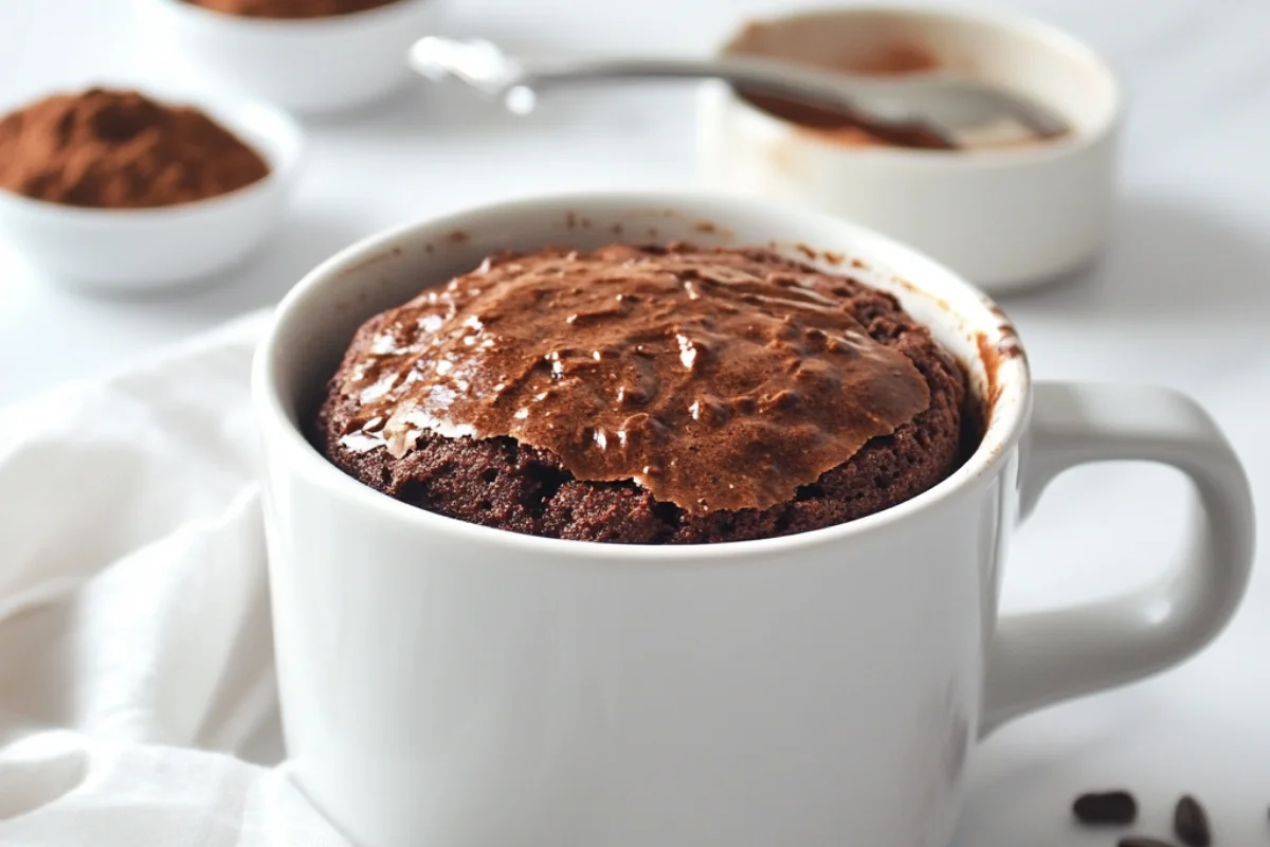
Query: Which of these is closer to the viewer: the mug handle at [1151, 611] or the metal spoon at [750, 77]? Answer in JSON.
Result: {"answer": "mug handle"}
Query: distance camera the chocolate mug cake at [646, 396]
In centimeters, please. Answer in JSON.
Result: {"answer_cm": 29.4}
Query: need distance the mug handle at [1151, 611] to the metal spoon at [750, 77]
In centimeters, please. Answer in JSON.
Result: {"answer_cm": 18.2}
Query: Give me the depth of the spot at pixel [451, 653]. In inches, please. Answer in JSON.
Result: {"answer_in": 11.1}
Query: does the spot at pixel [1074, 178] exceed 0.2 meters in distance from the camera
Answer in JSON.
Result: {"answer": true}
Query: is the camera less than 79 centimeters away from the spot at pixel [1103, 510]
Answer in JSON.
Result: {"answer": true}
